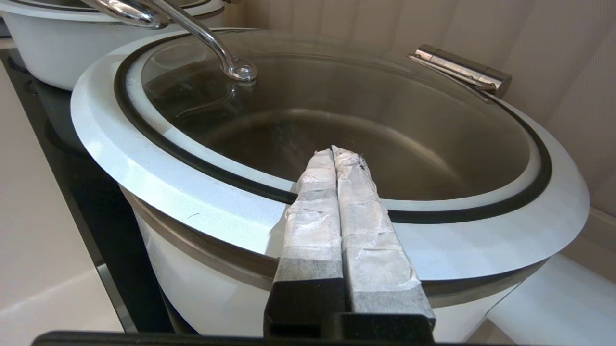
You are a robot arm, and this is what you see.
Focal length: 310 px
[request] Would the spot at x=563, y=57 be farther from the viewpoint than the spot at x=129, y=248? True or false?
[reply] true
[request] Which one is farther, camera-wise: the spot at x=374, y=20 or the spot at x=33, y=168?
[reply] the spot at x=374, y=20
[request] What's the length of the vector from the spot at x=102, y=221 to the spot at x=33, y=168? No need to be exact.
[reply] ~5 inches
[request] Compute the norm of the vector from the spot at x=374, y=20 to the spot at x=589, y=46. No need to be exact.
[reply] ~10 inches
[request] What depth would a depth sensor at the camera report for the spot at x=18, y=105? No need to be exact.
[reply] ~16 inches
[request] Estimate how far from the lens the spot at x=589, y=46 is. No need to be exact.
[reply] ~12 inches
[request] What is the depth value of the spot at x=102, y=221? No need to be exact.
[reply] ~11 inches
